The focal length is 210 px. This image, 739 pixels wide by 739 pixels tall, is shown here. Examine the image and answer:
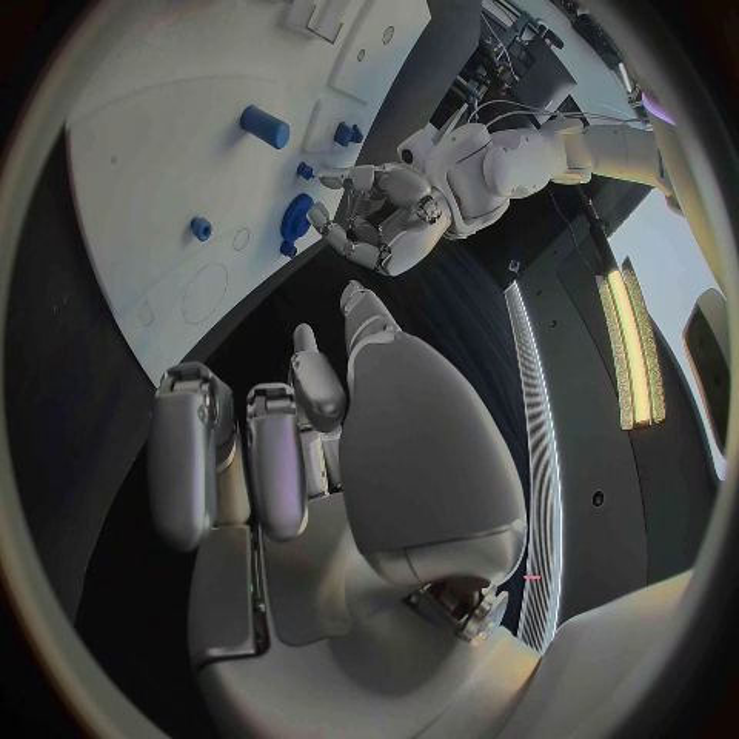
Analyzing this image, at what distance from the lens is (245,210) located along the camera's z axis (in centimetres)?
16.5

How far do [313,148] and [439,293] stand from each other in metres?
1.341

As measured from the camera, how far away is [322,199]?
0.961ft

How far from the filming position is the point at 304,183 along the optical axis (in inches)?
8.88

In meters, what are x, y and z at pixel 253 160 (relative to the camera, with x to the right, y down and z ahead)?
(-0.098, -0.147, 0.132)

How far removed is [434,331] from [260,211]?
3.593 feet

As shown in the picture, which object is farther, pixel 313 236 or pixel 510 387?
pixel 510 387

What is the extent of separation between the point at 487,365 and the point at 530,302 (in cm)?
180.1

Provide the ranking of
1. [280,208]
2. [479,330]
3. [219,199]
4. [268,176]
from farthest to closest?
[479,330]
[280,208]
[268,176]
[219,199]

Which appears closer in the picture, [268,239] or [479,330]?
[268,239]

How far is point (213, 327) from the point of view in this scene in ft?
0.776

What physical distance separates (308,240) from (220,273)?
20.8cm

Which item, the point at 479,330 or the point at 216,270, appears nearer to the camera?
the point at 216,270

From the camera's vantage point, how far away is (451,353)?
1174 mm

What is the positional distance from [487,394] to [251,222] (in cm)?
147.6

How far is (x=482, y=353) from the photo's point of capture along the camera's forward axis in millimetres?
1451

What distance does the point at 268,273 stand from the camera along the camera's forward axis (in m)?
0.286

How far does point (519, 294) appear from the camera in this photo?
2561 millimetres

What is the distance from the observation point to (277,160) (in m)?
0.158

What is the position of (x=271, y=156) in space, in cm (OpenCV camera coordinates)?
(-8.9, -16.3, 14.7)

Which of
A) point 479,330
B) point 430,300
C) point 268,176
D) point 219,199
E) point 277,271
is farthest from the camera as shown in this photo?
point 479,330

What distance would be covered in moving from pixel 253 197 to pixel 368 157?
0.949 feet

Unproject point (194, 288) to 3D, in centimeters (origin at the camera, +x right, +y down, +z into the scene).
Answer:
(-16.8, -6.4, 15.9)
